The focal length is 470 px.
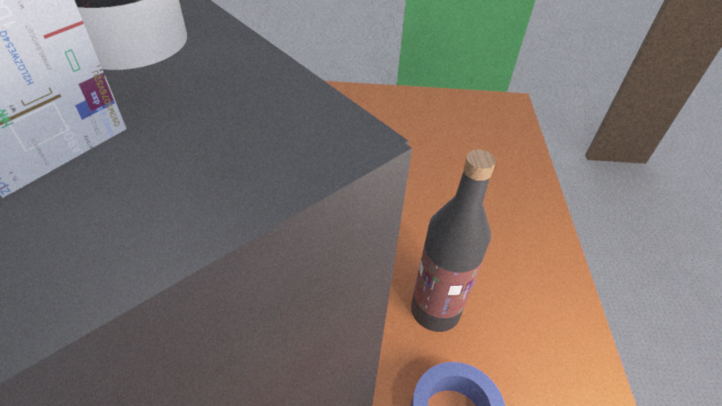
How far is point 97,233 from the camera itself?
20.9 cm

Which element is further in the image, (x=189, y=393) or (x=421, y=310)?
(x=421, y=310)

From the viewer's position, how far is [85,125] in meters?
0.237

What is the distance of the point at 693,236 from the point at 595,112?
887mm

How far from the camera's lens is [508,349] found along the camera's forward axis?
667mm

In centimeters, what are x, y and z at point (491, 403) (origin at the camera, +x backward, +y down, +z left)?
(-56.6, 24.2, -15.8)

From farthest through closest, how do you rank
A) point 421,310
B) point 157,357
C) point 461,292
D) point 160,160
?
point 421,310
point 461,292
point 160,160
point 157,357

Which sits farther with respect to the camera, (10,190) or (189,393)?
(189,393)

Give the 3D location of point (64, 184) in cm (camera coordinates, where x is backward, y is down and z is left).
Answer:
(-22.8, -0.9, 14.5)

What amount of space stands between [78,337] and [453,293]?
0.491 metres

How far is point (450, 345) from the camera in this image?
0.666 metres

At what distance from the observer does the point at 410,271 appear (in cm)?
75.2

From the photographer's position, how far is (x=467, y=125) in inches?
40.30

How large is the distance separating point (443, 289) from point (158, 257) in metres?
0.454

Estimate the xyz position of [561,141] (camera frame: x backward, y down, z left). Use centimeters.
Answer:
(-240.0, -31.6, -102.7)

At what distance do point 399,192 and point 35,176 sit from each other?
0.188 m

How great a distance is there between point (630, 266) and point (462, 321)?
58.91 inches

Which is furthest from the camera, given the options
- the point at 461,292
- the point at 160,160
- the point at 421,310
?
the point at 421,310

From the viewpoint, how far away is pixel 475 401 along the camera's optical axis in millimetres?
608

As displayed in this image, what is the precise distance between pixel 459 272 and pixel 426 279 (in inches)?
2.17

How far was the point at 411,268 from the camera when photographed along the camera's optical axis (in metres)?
0.756

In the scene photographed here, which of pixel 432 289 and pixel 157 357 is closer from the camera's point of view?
pixel 157 357

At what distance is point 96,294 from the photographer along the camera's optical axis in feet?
0.615
